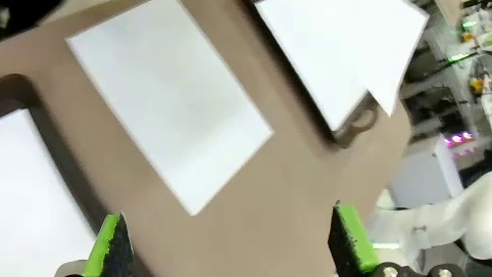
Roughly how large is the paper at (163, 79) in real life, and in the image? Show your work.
Physical size ≈ 29.3 cm
Edge pixels: (118, 16), (232, 176)
Apparent size = √((232 − 118)² + (176 − 16)²) = 196 px
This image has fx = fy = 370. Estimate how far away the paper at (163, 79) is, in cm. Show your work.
Distance = focal length × physical size / apparent size = 370 × 29.3 / 196 = 55.3 cm
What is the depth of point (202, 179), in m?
0.52
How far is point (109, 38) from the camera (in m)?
0.51
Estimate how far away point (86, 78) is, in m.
0.47
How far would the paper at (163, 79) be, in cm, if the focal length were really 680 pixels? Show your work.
Distance = focal length × physical size / apparent size = 680 × 29.3 / 196 = 101.7 cm
